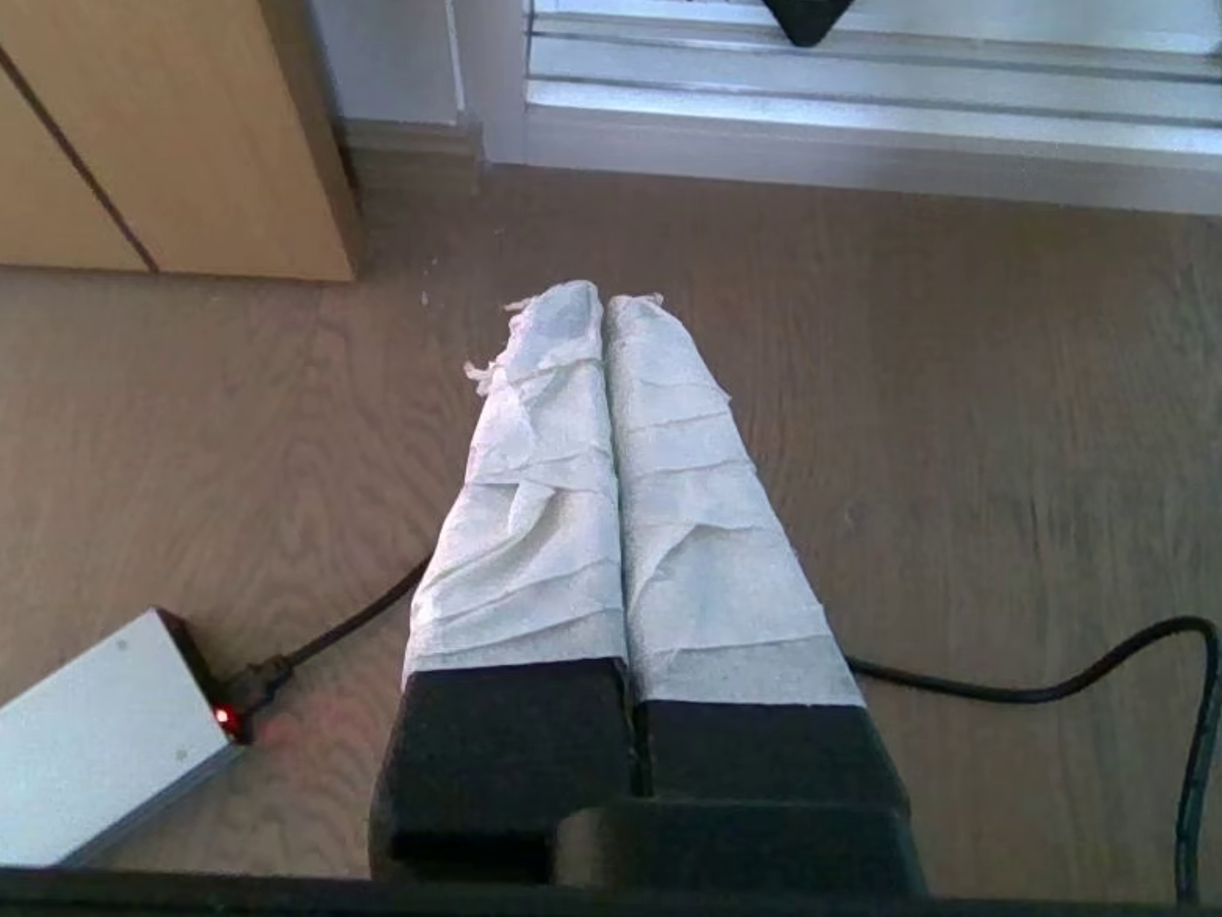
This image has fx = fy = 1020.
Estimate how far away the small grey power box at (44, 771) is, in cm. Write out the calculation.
Real size ≈ 10.6 cm
Endpoints: (2, 708), (96, 849)
Size in pixels = sqrt((96 - 2)^2 + (849 - 708)^2) = 169 px
Distance from the camera = focal length * real size / size in pixels = 1020 * 10.6 / 169 = 64.0 cm
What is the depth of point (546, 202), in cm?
81.6
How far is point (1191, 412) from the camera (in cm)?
73.5
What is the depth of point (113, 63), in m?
0.548
